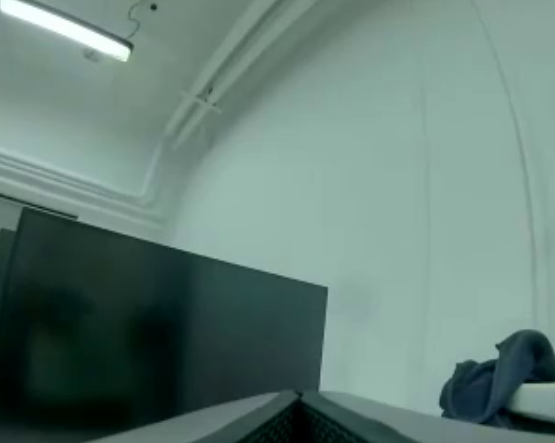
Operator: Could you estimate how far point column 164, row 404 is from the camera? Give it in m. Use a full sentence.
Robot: The estimated depth of point column 164, row 404 from the camera is 0.365 m.
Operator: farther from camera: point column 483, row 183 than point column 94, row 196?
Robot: No
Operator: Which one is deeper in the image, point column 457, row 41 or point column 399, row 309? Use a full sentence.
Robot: In this photo, of point column 399, row 309 and point column 457, row 41, the more distant one is point column 457, row 41.
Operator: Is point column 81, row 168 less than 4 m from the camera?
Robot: Yes
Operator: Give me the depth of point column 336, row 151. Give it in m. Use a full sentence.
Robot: In this image, the depth of point column 336, row 151 is roughly 1.286 m.
